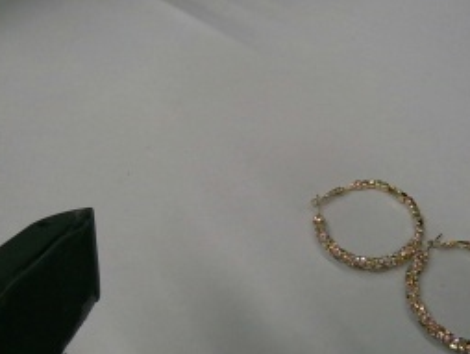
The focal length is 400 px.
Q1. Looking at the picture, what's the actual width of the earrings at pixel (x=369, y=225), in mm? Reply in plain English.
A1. Side to side, the width of the earrings at pixel (x=369, y=225) is about 43 mm.

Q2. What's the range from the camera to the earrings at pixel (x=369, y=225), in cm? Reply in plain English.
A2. Seen from the camera, the earrings at pixel (x=369, y=225) lies at a depth of 16.3 cm.

